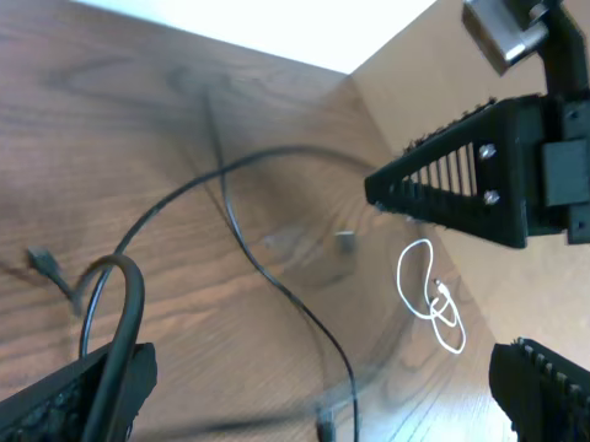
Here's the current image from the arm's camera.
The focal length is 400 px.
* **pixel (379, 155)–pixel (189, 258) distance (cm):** 57
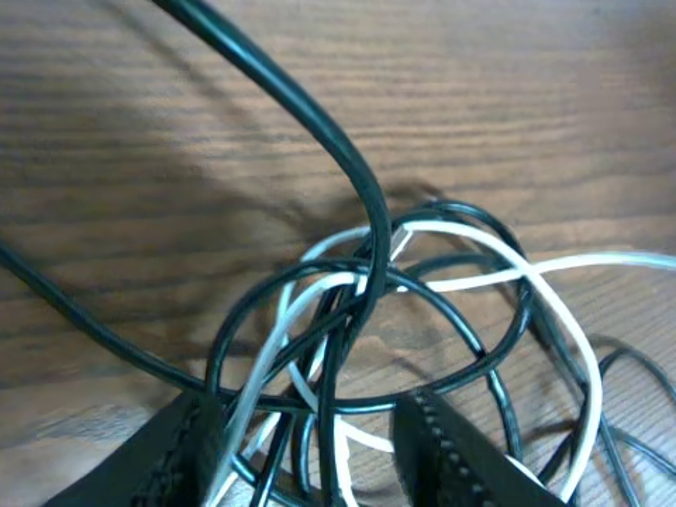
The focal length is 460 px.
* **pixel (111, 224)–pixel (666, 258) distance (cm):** 30
